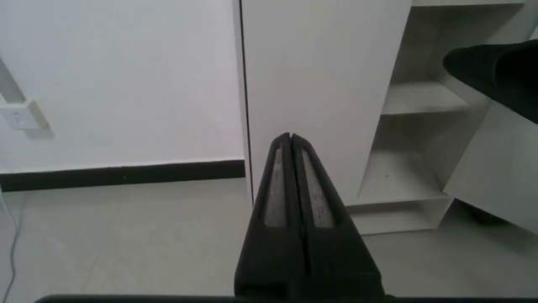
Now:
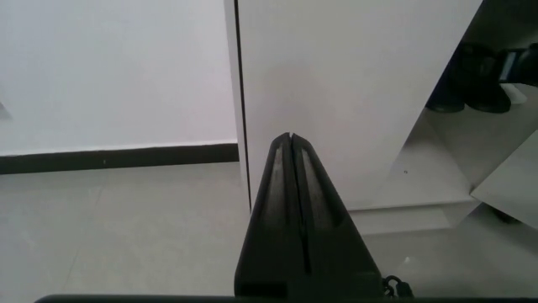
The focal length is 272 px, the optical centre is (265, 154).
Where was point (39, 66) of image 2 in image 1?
[85, 94]
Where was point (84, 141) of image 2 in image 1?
[111, 159]
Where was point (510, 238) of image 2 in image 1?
[485, 237]
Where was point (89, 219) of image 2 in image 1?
[111, 226]
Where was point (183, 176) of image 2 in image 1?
[194, 189]
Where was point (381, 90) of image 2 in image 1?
[349, 97]
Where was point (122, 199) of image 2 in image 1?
[140, 209]
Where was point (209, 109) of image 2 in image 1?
[219, 130]
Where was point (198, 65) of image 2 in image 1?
[212, 92]
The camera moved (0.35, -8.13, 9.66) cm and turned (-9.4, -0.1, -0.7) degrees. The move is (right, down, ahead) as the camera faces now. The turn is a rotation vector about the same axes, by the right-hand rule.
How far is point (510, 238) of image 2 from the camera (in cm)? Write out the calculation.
In image 1: (485, 237)
Lens distortion: too large to triangulate
Estimated depth ~ 56.9 cm
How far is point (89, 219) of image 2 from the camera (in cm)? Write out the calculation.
In image 1: (111, 226)
Lens distortion: small
With the camera's turn undone = (111, 226) rotated by (9.4, 0.1, 0.7) degrees = (115, 178)
Shift in y = 178 - 219 = -41 px
Pixels from centre = 178 - 154 = 24 px
Depth = (focal length * move down - pixels from centre * move ahead) / shift = (272 * (-8.13) - 24 * 9.66) / (-41) = (-2211.36 - 231.84) / (-41) = -2443.2 / (-41) = 59.6 cm
